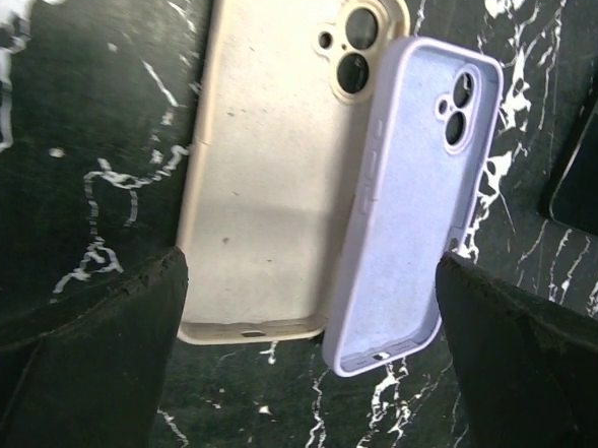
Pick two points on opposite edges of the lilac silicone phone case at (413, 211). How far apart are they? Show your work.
Real span ~ 15.3 cm
Endpoints: (381, 365), (448, 44)
Span in pixels = sqrt((448 - 381)**2 + (365 - 44)**2) = 328 px
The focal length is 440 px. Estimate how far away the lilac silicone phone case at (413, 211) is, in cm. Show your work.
Depth = focal length * real span / span in pixels = 440 * 15.3 / 328 = 20.5 cm
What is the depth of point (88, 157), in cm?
14.9
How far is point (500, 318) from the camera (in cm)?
9.7
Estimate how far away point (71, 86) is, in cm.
14.0
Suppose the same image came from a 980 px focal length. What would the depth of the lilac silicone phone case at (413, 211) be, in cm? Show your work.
Depth = focal length * real span / span in pixels = 980 * 15.3 / 328 = 45.7 cm
